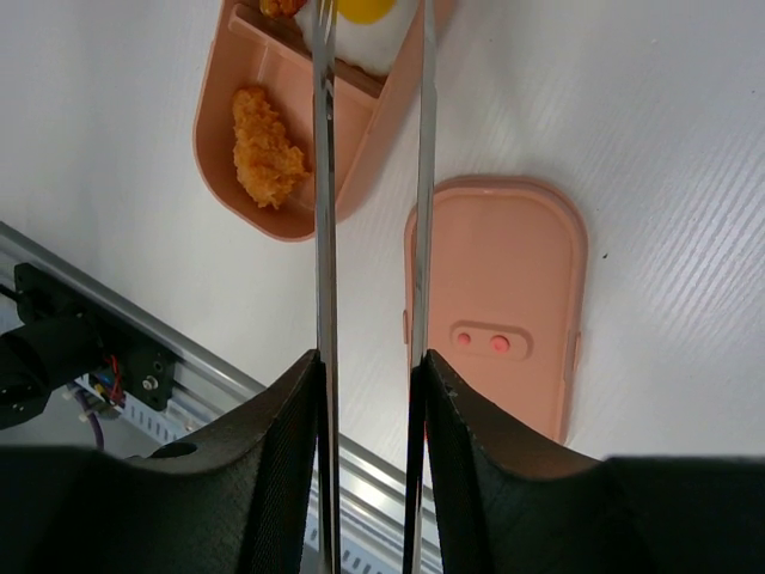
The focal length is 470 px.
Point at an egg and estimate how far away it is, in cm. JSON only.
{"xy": [373, 26], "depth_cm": 24.7}
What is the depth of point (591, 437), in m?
0.283
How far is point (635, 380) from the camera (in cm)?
26.0
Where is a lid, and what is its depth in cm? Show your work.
Location: (508, 260)
Edge pixels: (430, 305), (579, 311)
Size in the image = √((579 − 430)² + (311 − 305)²) = 149 px
Physical size ≈ 8.4 cm
Distance = focal length × physical size / size in the image = 470 × 8.4 / 149 = 26.5 cm
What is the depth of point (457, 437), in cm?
8.4
